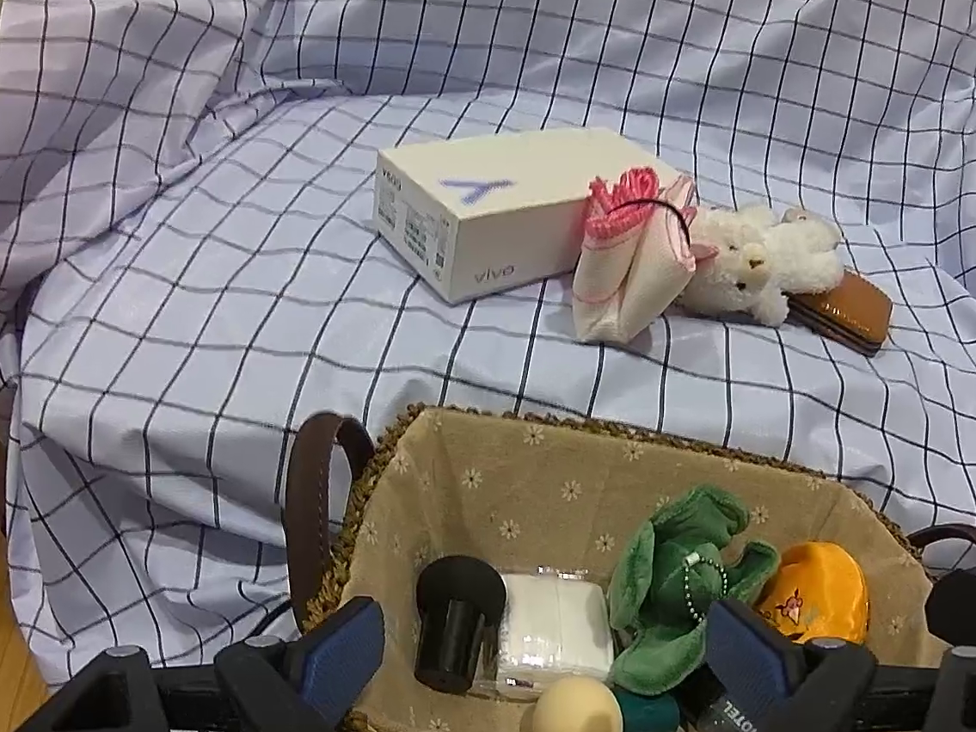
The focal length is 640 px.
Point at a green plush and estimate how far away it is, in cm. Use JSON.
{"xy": [646, 594], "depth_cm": 24.6}
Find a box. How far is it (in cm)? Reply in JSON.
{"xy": [483, 213], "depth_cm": 29.5}
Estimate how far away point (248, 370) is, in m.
0.278
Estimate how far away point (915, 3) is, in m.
0.398
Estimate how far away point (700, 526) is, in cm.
26.4
